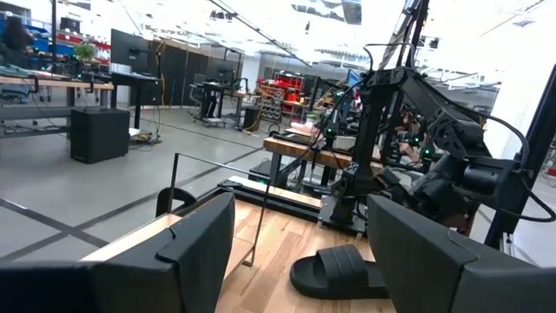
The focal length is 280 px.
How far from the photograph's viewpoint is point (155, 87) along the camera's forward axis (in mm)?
4515

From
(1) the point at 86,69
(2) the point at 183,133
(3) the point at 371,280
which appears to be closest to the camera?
(3) the point at 371,280

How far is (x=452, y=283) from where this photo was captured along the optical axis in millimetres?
61

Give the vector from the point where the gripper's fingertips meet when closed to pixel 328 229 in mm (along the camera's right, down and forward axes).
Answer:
(125, 174, 665)

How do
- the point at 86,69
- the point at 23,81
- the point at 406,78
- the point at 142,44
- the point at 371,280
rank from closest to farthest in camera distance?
the point at 371,280
the point at 406,78
the point at 23,81
the point at 86,69
the point at 142,44

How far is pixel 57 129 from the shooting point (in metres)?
3.28

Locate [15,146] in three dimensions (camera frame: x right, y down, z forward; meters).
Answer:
(-3.080, -0.144, 3.237)

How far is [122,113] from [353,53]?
4000mm

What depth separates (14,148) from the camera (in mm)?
3187

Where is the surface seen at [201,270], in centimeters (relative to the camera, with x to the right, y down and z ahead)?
(-2.0, 2.9, 7.2)

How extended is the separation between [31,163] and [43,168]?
0.19 metres

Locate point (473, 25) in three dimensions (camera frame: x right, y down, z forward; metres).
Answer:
(3.040, -2.095, 4.375)

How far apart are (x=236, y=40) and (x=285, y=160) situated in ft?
13.50

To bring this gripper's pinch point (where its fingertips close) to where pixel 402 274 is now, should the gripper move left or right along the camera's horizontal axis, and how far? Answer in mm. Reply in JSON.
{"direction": "right", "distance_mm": 25}

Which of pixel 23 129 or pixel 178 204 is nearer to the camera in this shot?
pixel 178 204

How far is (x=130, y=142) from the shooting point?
13.811 ft

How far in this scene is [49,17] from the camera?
3528 millimetres

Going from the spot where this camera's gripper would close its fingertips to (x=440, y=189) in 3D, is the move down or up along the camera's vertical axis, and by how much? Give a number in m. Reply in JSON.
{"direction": "down", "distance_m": 0.031}

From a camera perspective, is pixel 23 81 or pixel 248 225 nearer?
pixel 248 225

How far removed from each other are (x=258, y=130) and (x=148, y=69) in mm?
2514

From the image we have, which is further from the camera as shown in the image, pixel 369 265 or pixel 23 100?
pixel 23 100

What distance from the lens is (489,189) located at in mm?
447

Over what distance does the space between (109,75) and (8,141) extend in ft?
4.56

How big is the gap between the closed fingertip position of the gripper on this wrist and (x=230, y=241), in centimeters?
3.1

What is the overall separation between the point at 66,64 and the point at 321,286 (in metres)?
4.02

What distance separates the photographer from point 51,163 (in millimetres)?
2996

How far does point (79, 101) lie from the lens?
3514 mm
